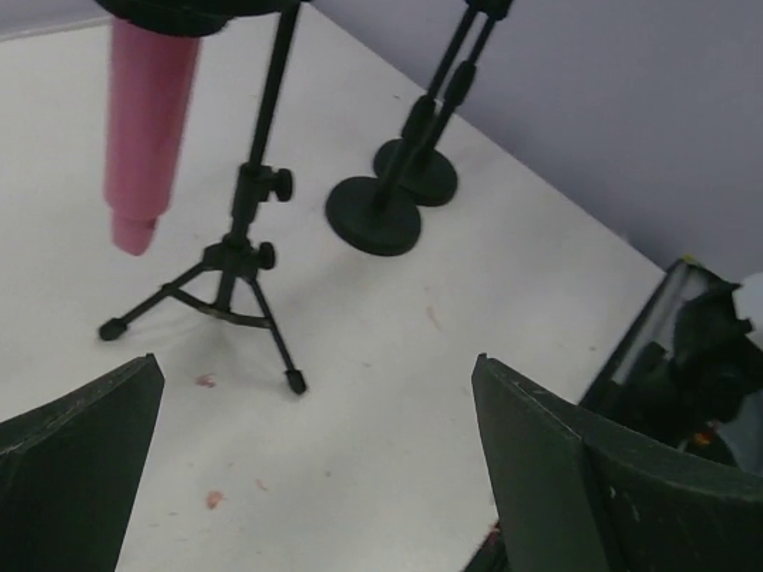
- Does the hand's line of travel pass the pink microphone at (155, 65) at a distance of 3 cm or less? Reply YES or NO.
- NO
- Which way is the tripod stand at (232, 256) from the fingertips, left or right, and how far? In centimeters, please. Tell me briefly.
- Looks like 6.9 cm left.
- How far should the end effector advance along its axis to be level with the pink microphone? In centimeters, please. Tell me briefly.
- 11.5 cm more.
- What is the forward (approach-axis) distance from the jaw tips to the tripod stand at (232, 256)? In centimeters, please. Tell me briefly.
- About 19.7 cm.
